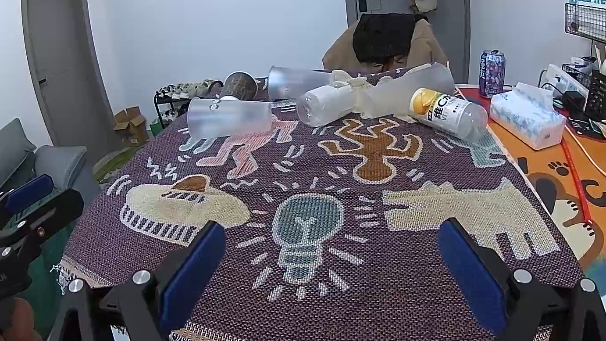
Query: Which vertical edge of the frame is not the closest one to the tissue pack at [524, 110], left or right?
Result: left
Query: If a zoomed-in crop is centered on the tissue pack and I want it on the frosted plastic cup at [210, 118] instead, which way do I slide the crop, left or right?
Result: left
Query: Hooking the frosted plastic cup and towing it rightward across the picture would take it which way, away from the centre or toward the centre?
Result: toward the centre
